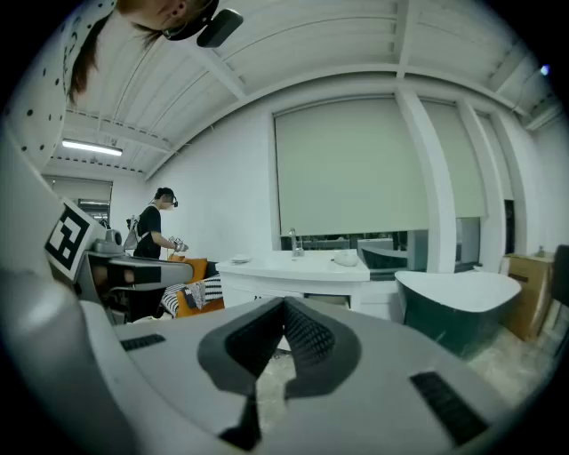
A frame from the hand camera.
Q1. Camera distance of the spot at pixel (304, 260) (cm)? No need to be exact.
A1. 107cm from the camera.

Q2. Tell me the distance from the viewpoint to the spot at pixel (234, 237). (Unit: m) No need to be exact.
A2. Maybe 1.48m.

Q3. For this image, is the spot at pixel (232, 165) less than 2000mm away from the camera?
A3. yes

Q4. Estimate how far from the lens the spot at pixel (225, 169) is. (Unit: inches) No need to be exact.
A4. Its depth is about 61in.

